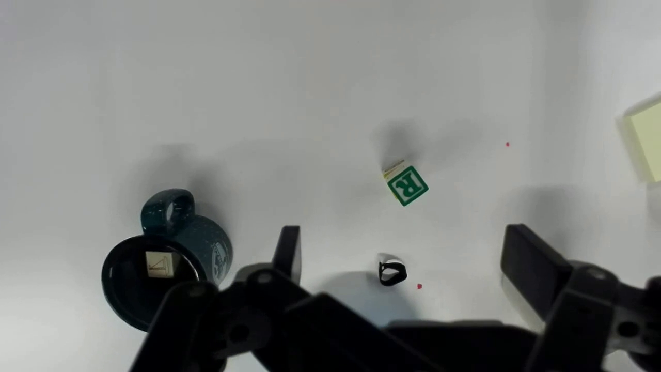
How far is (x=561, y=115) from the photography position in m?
0.394

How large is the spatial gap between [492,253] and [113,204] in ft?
1.473

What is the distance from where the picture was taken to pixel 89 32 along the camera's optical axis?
41.0 centimetres

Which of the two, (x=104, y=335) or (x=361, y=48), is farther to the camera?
(x=104, y=335)

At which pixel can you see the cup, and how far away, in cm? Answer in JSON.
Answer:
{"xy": [204, 239], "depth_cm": 39.8}

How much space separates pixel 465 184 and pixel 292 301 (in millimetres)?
356

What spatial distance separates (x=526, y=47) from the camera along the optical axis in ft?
1.251

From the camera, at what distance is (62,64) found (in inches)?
16.53

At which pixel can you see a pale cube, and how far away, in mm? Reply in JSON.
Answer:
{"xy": [160, 263], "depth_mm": 414}

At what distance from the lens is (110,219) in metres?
0.459

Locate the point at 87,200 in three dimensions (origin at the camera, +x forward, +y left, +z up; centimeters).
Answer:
(45.5, 29.5, -1.4)

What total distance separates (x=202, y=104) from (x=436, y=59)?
0.256 m

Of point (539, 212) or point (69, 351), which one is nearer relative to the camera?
point (539, 212)

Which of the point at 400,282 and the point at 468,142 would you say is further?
the point at 400,282

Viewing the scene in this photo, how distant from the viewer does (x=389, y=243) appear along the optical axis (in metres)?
0.440

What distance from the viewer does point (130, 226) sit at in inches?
18.08

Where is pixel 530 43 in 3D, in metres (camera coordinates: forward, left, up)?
(0.380, -0.198, 0.146)

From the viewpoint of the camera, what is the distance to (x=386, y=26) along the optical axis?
0.387 meters

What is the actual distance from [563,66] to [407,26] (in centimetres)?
16.3
